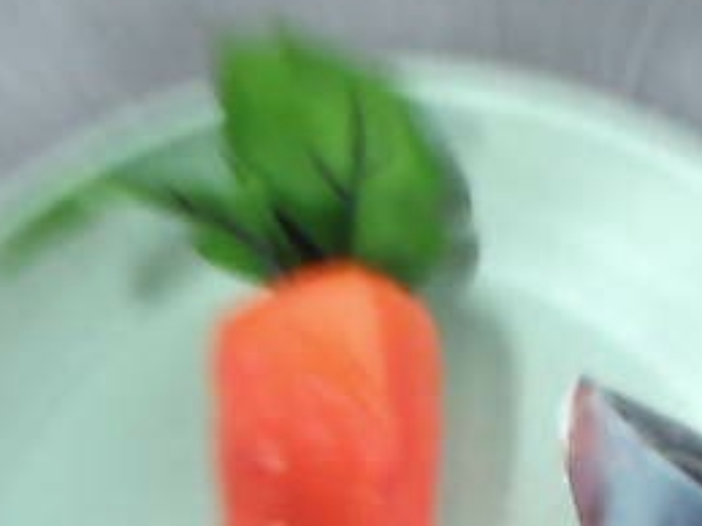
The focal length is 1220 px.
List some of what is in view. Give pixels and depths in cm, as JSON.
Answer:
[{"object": "carrot", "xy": [326, 508], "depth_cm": 18.6}]

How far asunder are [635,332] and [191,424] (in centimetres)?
8.2

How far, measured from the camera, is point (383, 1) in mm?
257

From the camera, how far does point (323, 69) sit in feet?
0.67

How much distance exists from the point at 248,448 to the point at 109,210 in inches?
2.90

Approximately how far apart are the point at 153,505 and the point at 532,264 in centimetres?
8.3

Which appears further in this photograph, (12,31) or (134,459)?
(12,31)

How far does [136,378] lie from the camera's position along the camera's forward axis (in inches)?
9.26

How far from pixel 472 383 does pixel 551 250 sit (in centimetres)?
2.8

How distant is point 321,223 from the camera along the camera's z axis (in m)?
0.20

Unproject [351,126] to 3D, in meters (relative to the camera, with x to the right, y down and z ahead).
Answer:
(0.000, -0.023, 0.203)

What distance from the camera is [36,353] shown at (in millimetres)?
241

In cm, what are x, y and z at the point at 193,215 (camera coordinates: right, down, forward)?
(-2.8, -0.8, 21.3)

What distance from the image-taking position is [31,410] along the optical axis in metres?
0.24

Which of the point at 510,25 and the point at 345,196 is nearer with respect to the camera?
the point at 345,196

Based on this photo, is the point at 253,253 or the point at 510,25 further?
the point at 510,25

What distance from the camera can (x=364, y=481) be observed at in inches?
7.36

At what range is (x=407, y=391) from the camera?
0.631 feet
